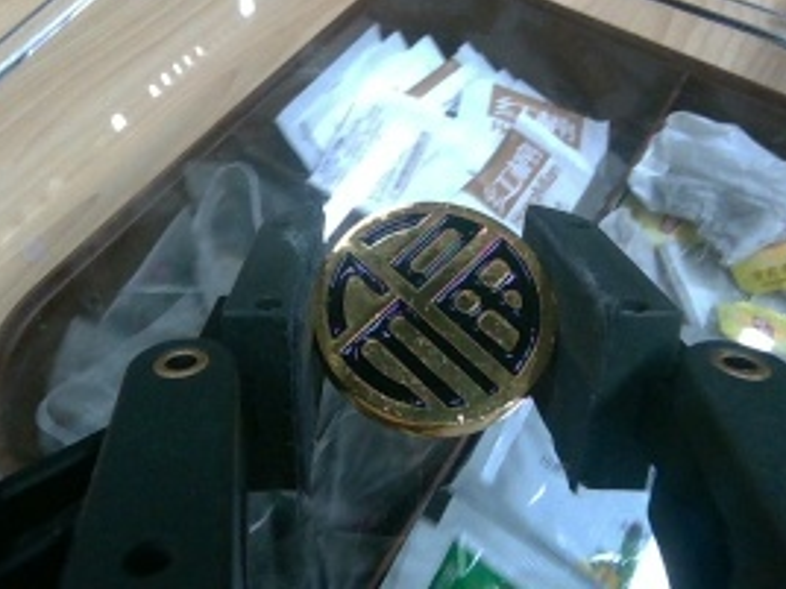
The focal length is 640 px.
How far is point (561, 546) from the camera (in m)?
0.155
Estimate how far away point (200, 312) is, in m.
0.202
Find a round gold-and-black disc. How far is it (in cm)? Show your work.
Location: (435, 300)
Edges: (349, 233), (517, 401)
Span in the image = √((517 − 349)² + (401 − 233)²) = 238 px
True span ≈ 3.4 cm
Distance = focal length × true span / span in the image = 640 × 3.4 / 238 = 9.1 cm
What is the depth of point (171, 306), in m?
0.207
